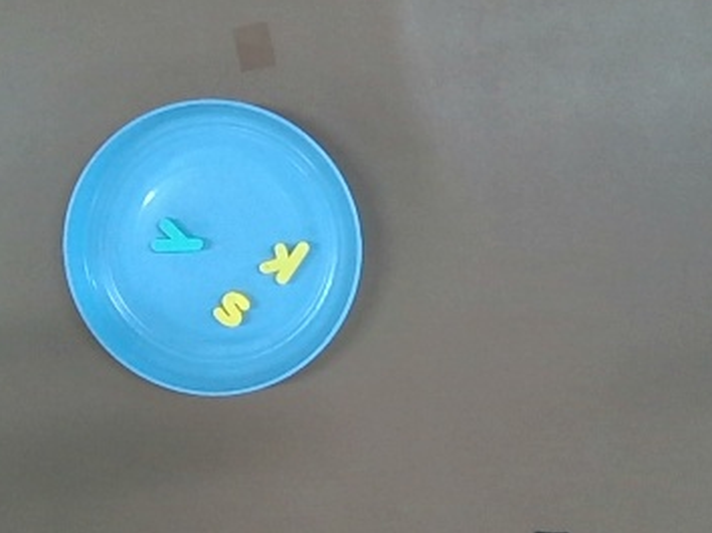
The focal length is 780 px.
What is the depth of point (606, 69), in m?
0.530
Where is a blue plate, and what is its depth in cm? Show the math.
Position in the image: (194, 208)
Opposite edges: (65, 248), (361, 248)
Apparent span = 361 − 65 = 296 px
Actual span ≈ 19.7 cm
Distance from the camera = focal length × actual span / apparent span = 780 × 19.7 / 296 = 51.9 cm
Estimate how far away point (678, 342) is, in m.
0.553
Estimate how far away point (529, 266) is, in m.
0.545
